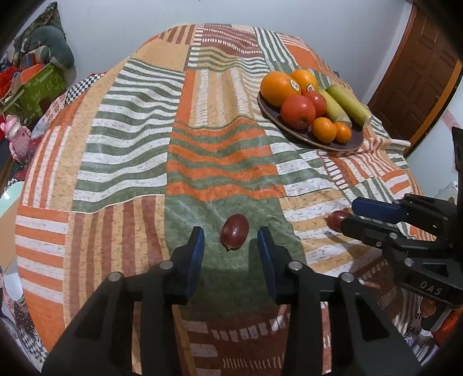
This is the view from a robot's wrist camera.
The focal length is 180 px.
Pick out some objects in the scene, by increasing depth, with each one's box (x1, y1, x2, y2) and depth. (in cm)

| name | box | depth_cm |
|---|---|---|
| patchwork tablecloth | [16, 24, 421, 376] | 18.1 |
| orange fruit | [311, 117, 337, 144] | 20.5 |
| red tomato | [280, 95, 316, 130] | 20.8 |
| orange fruit | [334, 122, 352, 144] | 21.3 |
| orange fruit | [260, 71, 301, 107] | 22.6 |
| red tomato | [302, 91, 327, 117] | 23.1 |
| brown plate | [257, 93, 363, 152] | 23.6 |
| orange fruit | [290, 69, 319, 93] | 24.2 |

